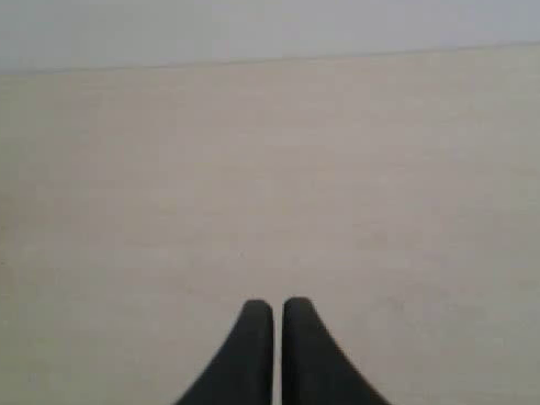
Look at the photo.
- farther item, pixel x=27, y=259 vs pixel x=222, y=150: pixel x=222, y=150
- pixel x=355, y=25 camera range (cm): 63
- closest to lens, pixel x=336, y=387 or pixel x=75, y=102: pixel x=336, y=387
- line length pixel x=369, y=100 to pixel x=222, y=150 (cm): 17
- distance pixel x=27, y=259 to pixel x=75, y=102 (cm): 28
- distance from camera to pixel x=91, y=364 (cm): 34
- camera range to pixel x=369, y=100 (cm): 56
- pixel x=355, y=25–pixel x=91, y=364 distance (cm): 47
